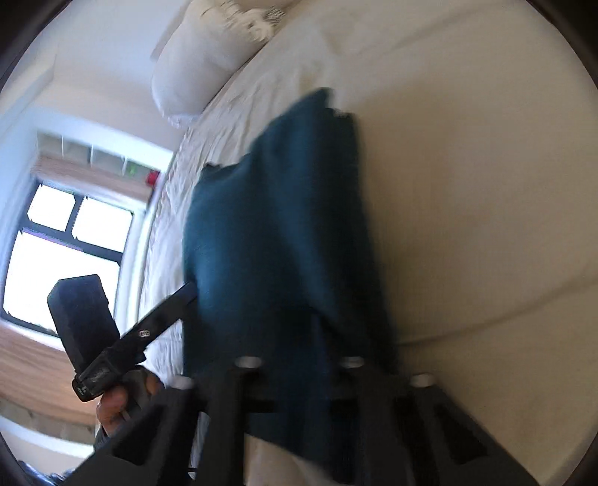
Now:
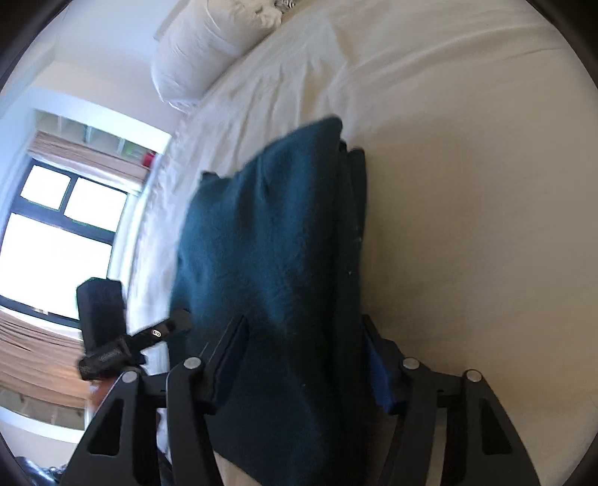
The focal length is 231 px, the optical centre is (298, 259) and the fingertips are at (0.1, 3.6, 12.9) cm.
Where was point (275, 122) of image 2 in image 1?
[276, 113]
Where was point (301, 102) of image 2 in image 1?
[298, 93]
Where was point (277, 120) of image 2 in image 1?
[277, 111]
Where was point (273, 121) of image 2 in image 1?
[273, 113]
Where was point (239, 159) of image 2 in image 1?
[243, 151]
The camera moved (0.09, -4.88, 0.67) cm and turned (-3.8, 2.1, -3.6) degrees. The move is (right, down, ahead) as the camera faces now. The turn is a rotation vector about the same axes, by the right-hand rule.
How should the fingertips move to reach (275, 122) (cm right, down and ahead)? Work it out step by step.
In image 1: (276, 113)
Lens distortion: too large to triangulate
Depth by eye ≈ 25.3 cm
Right of the camera ≈ -2.9 cm
Down from the camera ≈ -17.1 cm
Offset = (right, down, depth) - fingertips = (-2.9, -17.1, 25.3) - (0.1, 3.6, 12.9) = (-3.0, -20.7, 12.4) cm
Between the fingers? no
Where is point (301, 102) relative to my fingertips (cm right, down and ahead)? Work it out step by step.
In image 1: (298, 93)
Lens distortion: too large to triangulate
Depth by eye ≈ 22.8 cm
Right of the camera ≈ 0.4 cm
Down from the camera ≈ -18.6 cm
Offset = (right, down, depth) - fingertips = (0.4, -18.6, 22.8) - (0.1, 3.6, 12.9) = (0.3, -22.2, 9.9) cm
Between the fingers? no
